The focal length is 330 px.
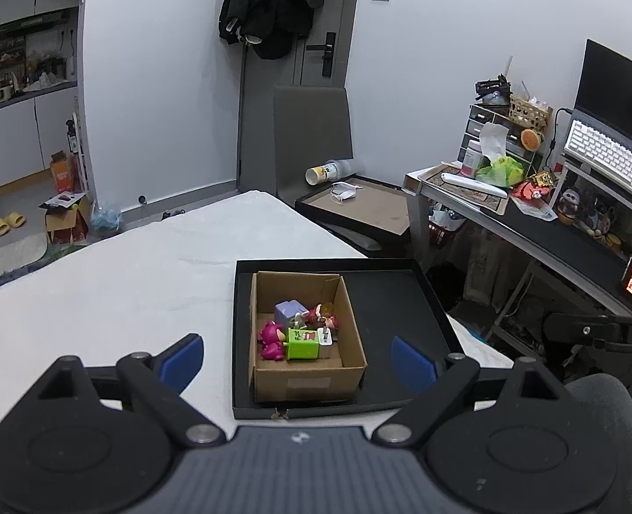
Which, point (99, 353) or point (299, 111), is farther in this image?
point (299, 111)

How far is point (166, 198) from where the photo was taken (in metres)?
1.68

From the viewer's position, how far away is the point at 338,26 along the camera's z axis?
1091 mm

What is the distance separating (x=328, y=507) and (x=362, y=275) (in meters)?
0.67

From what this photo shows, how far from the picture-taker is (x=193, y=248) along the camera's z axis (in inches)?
28.51

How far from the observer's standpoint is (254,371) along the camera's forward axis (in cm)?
38.7

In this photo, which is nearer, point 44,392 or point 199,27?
point 44,392

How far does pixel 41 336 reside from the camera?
0.44m

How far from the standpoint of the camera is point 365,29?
1.02 m

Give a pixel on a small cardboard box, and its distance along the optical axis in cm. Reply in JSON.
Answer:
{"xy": [349, 318], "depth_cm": 48.6}

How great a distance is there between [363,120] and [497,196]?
0.72m

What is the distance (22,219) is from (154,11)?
55.89 inches

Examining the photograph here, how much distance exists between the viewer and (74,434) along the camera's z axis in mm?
46

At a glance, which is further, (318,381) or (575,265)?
(575,265)

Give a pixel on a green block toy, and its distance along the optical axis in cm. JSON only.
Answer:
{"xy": [302, 343], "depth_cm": 47.9}

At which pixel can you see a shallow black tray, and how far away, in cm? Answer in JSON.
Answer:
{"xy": [404, 301], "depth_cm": 65.7}

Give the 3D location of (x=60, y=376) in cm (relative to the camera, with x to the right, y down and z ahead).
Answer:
(-7.4, 3.5, 6.9)

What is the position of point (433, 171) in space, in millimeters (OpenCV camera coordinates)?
(272, -196, 703)

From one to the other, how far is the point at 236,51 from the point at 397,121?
105.0 cm

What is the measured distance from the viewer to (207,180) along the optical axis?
1.84 meters

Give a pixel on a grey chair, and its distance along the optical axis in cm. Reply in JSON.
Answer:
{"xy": [312, 138], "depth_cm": 112.1}

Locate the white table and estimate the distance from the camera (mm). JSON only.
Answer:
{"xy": [127, 283], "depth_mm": 599}

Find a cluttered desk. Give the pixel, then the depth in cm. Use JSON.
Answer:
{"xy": [536, 213], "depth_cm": 61.2}
